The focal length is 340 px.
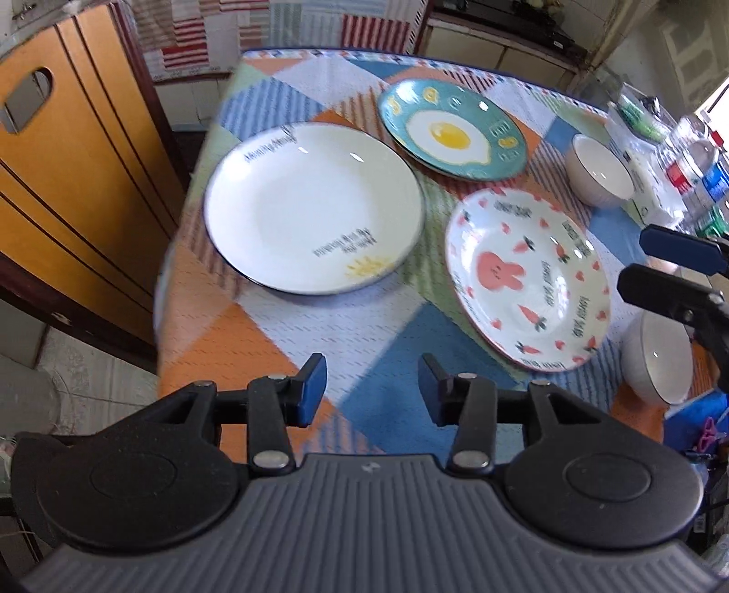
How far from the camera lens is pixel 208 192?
28.1cm

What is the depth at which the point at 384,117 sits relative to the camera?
1.213ft

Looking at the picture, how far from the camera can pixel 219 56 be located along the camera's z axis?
3.347ft

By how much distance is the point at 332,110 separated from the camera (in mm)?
407

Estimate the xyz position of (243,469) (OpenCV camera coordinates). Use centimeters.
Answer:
(-2.6, 3.8, 5.8)

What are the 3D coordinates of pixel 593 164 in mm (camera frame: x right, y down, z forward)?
(337, -175, 406)

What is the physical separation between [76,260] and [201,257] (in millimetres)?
215

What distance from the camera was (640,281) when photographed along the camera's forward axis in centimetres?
13.4

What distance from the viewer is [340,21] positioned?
97.3 centimetres

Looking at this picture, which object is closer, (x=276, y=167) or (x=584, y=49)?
(x=276, y=167)

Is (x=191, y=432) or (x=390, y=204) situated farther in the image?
(x=390, y=204)

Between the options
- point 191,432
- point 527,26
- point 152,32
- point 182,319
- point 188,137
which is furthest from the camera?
point 188,137

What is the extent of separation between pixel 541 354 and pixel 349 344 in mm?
179

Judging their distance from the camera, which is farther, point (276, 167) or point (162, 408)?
point (276, 167)

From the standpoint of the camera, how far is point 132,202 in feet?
1.425

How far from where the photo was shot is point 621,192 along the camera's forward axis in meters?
0.381

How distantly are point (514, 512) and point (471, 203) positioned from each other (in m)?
0.319

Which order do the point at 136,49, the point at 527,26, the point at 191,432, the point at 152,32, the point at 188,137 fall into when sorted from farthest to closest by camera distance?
the point at 188,137 → the point at 527,26 → the point at 152,32 → the point at 136,49 → the point at 191,432

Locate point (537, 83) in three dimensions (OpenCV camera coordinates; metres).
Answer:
(0.361, -0.420, 0.568)

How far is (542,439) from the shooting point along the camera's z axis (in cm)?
6.2

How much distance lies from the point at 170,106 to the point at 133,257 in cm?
113.6

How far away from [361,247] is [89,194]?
0.381 metres

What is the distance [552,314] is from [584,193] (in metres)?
0.196
